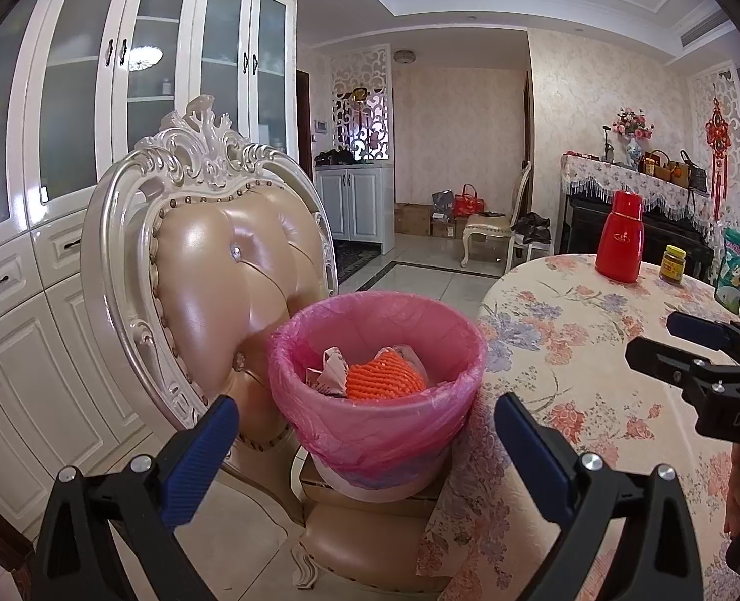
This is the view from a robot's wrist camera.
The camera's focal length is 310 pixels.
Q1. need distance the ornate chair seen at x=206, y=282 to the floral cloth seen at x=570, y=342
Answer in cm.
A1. 48.7 centimeters

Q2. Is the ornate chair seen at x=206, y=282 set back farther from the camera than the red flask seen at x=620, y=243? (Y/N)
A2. N

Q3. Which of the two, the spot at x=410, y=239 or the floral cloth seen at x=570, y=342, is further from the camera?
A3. The spot at x=410, y=239

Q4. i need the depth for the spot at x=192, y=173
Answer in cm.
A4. 33.2 centimeters

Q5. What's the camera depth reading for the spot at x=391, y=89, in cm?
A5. 286.0 centimeters

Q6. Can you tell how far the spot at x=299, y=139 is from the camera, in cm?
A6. 296.3 centimeters

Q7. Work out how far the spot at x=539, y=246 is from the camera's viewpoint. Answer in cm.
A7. 225.2 centimeters

